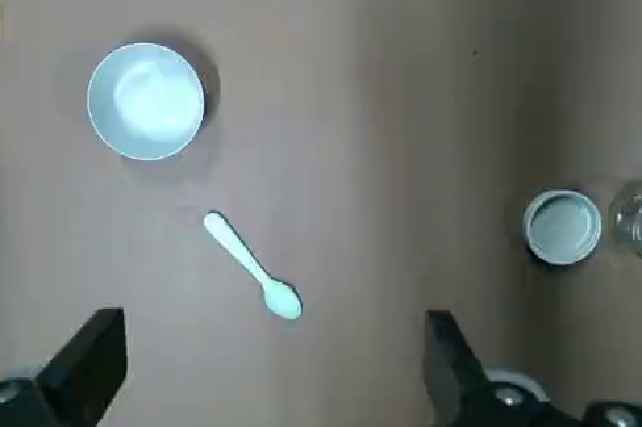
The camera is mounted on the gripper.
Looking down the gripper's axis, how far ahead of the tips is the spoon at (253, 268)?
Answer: approx. 41.7 centimetres
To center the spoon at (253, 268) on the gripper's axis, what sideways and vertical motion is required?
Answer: left 5.8 centimetres and down 13.7 centimetres
